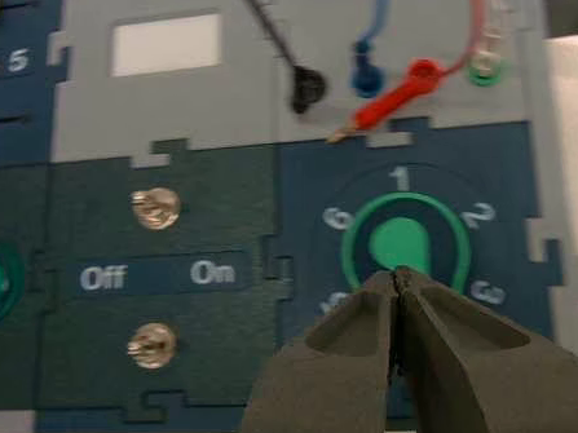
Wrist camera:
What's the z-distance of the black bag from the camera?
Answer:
Not visible.
Point to a red plug, then give the depth in inches.
Answer:
x=388, y=110, 7.7 inches
Next, the distance between the spot at pixel x=79, y=331 and the spot at pixel x=168, y=83.
Answer:
About 4.2 inches.
Roughly how far is the spot at pixel x=513, y=418 from the spot at pixel x=83, y=248 in the actual scene?
Answer:
About 8.0 inches.
